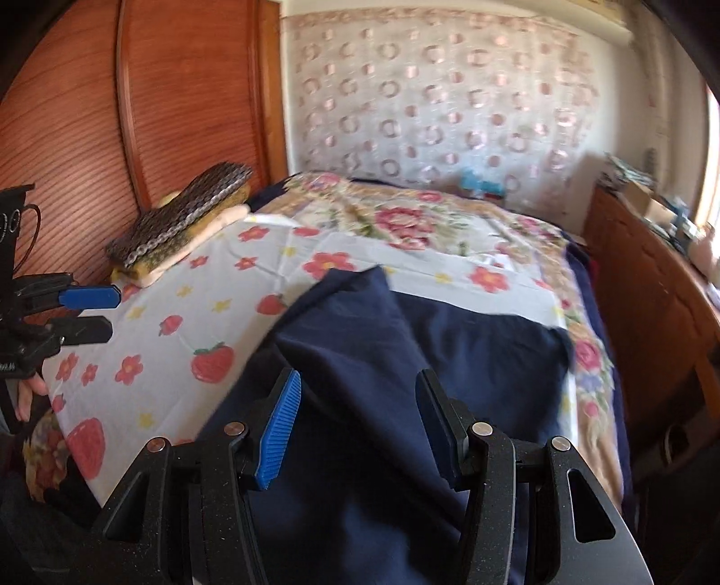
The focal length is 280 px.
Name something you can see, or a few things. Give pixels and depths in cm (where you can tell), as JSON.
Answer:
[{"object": "wooden headboard", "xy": [90, 112]}, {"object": "flowered sheet", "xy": [148, 360], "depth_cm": 24.2}]

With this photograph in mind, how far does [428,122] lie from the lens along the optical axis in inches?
62.87

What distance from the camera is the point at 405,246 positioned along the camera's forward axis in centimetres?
40.0

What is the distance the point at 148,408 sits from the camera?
19.9 centimetres

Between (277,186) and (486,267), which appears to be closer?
(486,267)

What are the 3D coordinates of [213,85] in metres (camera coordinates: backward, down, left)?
(-0.784, -0.916, 0.587)

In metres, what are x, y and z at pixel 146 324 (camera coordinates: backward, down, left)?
(-0.284, 0.020, 0.263)

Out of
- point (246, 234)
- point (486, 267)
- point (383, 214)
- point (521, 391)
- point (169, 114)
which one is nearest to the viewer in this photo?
point (521, 391)

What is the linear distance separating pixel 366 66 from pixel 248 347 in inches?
82.71

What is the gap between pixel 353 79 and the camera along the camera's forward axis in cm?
155.0

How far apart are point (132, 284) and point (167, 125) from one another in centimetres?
78.6

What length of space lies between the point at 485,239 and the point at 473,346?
0.903 m

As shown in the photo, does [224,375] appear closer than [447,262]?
Yes

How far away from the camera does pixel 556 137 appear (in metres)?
1.237

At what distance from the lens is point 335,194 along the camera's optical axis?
4.286 ft

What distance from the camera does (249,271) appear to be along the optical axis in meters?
0.361

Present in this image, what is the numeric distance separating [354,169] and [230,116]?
4.014ft

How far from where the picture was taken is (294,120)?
74.74 inches
